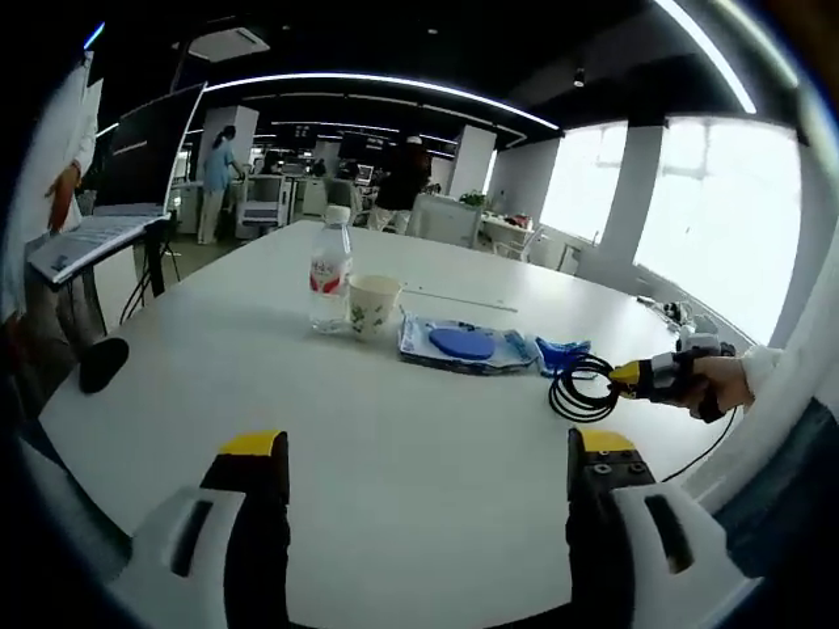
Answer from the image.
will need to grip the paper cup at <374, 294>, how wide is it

~59 mm

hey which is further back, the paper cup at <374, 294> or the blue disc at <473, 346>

the blue disc

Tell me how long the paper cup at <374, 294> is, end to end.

~90 mm

